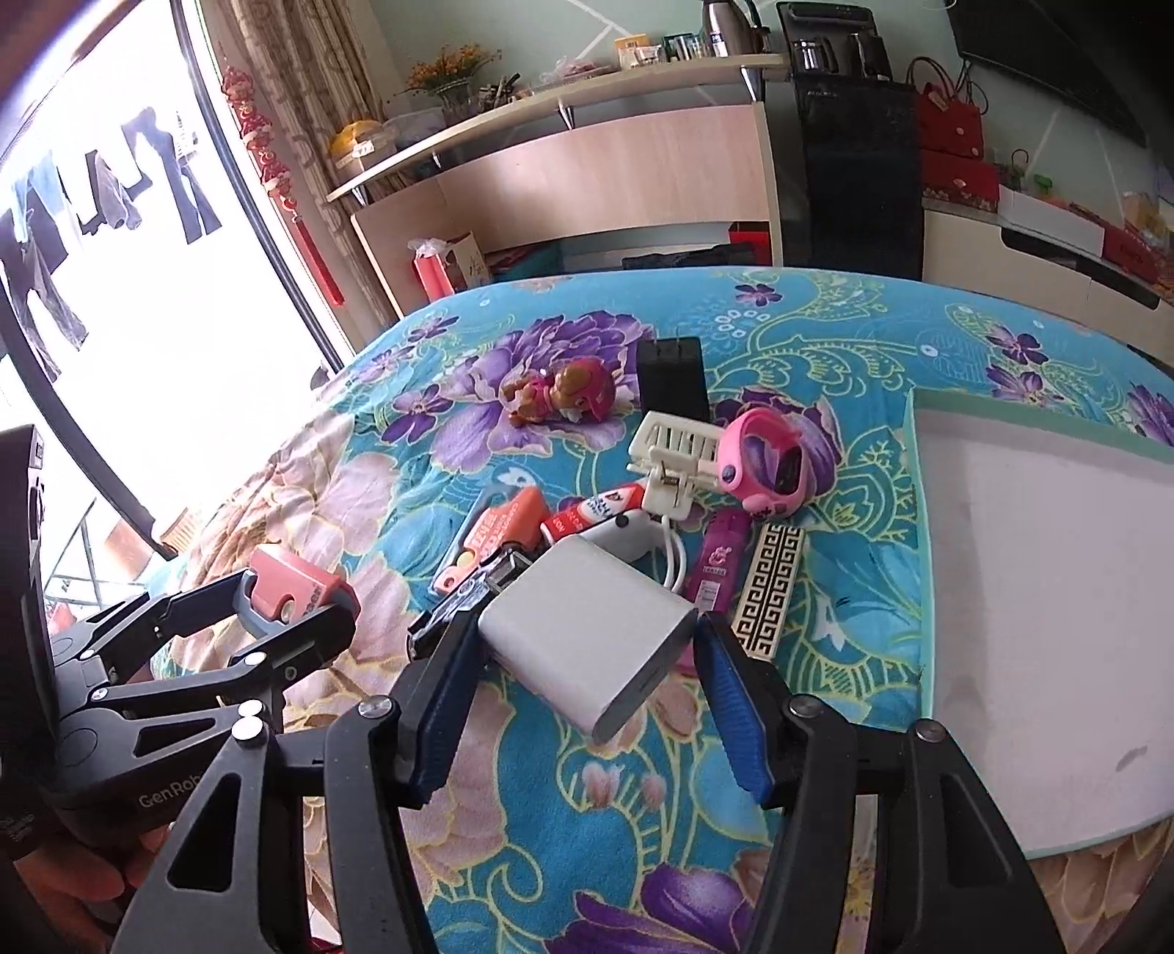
Suppose one were moved onto the camera's line of sight to the other, both keeping their distances. Which of the white charger cube at <585, 630> or the white clip would be blocked?
Answer: the white clip
Towing the white clip and the white charger cube at <585, 630> away from the lens together, is the white charger cube at <585, 630> the trailing one?
Answer: yes
Reading the image line by line, starting at the top like a page of text, which of the white clip or the white charger cube at <585, 630> comes later?
Answer: the white charger cube
